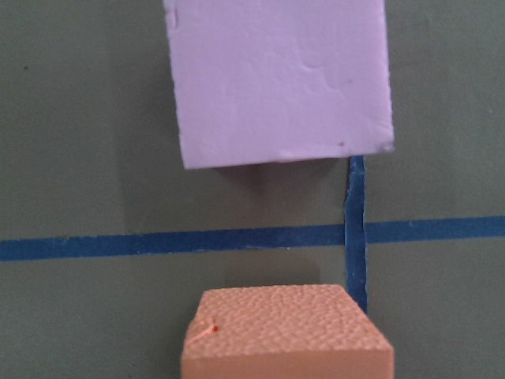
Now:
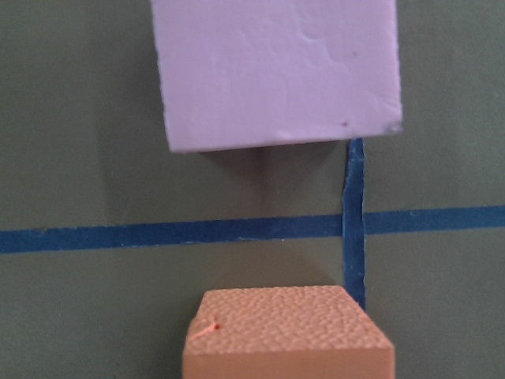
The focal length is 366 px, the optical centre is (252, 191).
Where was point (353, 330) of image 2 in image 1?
[352, 331]
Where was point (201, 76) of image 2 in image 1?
[212, 103]
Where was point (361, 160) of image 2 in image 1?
[362, 173]
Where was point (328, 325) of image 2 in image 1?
[327, 326]
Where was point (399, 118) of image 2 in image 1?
[391, 139]
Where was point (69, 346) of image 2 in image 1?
[88, 347]
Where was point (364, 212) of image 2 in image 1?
[365, 222]
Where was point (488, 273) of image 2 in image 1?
[485, 281]
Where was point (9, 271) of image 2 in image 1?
[34, 276]
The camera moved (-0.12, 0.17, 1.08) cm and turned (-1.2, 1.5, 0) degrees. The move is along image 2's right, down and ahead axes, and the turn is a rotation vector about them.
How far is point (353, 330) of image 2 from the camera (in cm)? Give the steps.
Match in image 1: (352, 331)
Lens distortion: small
Without the rotation = (352, 331) rotated by (1.2, -1.5, 0) degrees = (341, 321)
Shift in x = 341 - 353 = -12 px
Pixels from centre = 341 - 252 = 89 px
Depth = (focal length * move right - pixels from centre * move ahead) / shift = (366 * (-0.12) - 89 * 1.08) / (-12) = (-43.92 - 96.12) / (-12) = -140.04 / (-12) = 11.7 cm
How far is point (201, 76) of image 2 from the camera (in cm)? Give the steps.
Match in image 1: (212, 103)
Lens distortion: small
Without the rotation = (212, 103) rotated by (1.2, -1.5, 0) degrees = (202, 95)
Shift in y = 95 - 76 = 19 px
Pixels from centre = 95 - 191 = -96 px
Depth = (focal length * move down - pixels from centre * move ahead) / shift = (366 * 0.17 - (-96) * 1.08) / 19 = (62.22 - (-103.68)) / 19 = 165.9 / 19 = 8.7 cm
